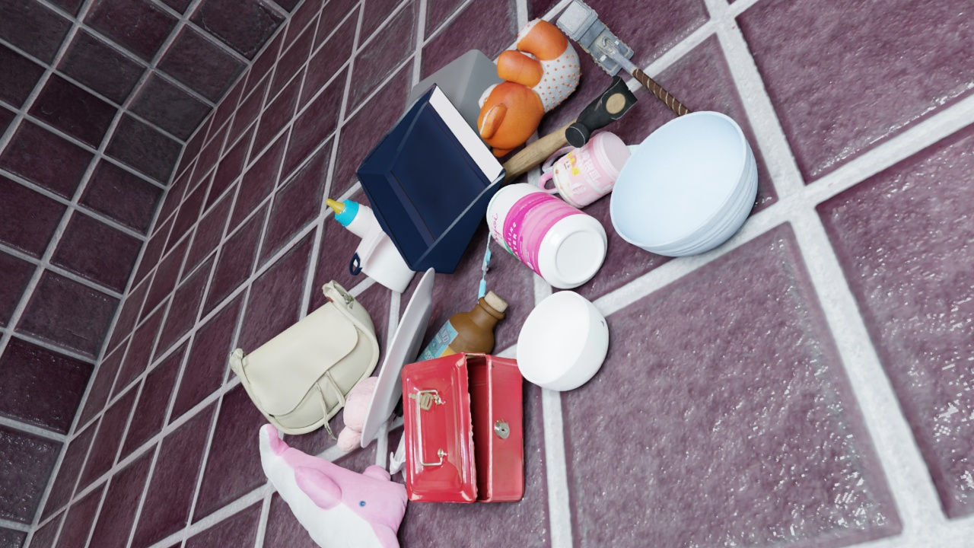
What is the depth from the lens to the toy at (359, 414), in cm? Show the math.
Edges: (366, 378), (347, 452)
Real size across the view ≈ 10.8 cm
Size in pixels = √((366 - 347)² + (452 - 378)²) = 76 px
Focal length ≈ 700 px
Depth = focal length × real size / size in pixels = 700 × 10.8 / 76 = 99.5 cm
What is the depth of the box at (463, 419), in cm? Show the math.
Edges: (462, 353), (462, 502)
Real size across the view ≈ 16.4 cm
Size in pixels = 502 - 353 = 149 px
Depth = focal length × real size / size in pixels = 700 × 16.4 / 149 = 77.0 cm
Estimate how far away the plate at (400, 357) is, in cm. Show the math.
Edges: (432, 268), (370, 441)
Real size across the view ≈ 23.6 cm
Size in pixels = √((432 - 370)² + (441 - 268)²) = 184 px
Depth = focal length × real size / size in pixels = 700 × 23.6 / 184 = 89.8 cm
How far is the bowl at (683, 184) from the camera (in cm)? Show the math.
Edges: (612, 191), (757, 191)
Real size across the view ≈ 14.4 cm
Size in pixels = 757 - 612 = 145 px
Depth = focal length × real size / size in pixels = 700 × 14.4 / 145 = 69.5 cm
